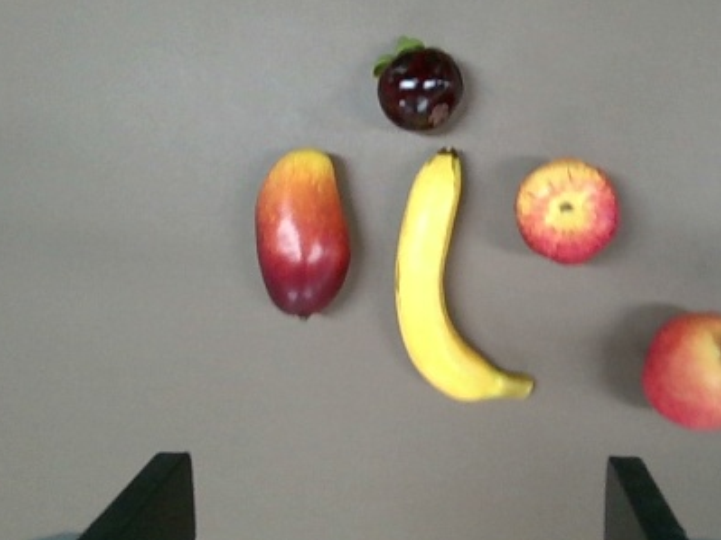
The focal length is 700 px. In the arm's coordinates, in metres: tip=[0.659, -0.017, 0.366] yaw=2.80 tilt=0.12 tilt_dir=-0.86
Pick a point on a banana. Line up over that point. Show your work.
Banana: at (456, 369)
Going straight down, the gripper lands at: (482, 295)
Offset right in the picture ≈ -0.018 m
Offset up in the picture ≈ -0.050 m
Picture right, in the arm's axes = (cos(yaw), sin(yaw)) = (cos(2.80), sin(2.80)) = (-0.942, 0.335)
Picture up, in the arm's axes = (-sin(yaw), cos(yaw)) = (-0.335, -0.942)
Move = offset right * picture right + offset up * picture up = -0.018 * (-0.942, 0.335) + (-0.050) * (-0.335, -0.942) = (0.034, 0.041) m
Target = tip + move = (0.659, -0.017) + (0.034, 0.041) = (0.693, 0.024) m
Distance to move = sqrt(0.034^2 + 0.041^2) = 0.053 m
Lined up already (within 0.02 m)? 0.053 >= 0.02, so no
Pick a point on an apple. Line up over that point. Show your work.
Apple: at (703, 372)
Going straight down, the gripper lands at: (482, 295)
Offset right in the picture ≈ 0.145 m
Offset up in the picture ≈ -0.041 m
Picture right, in the arm's axes = (cos(yaw), sin(yaw)) = (cos(2.80), sin(2.80)) = (-0.942, 0.335)
Picture up, in the arm's axes = (-sin(yaw), cos(yaw)) = (-0.335, -0.942)
Move = offset right * picture right + offset up * picture up = 0.145 * (-0.942, 0.335) + (-0.041) * (-0.335, -0.942) = (-0.123, 0.087) m
Target = tip + move = (0.659, -0.017) + (-0.123, 0.087) = (0.536, 0.070) m
Distance to move = sqrt((-0.123)^2 + 0.087^2) = 0.151 m
Lined up already (within 0.02 m)? 0.151 >= 0.02, so no
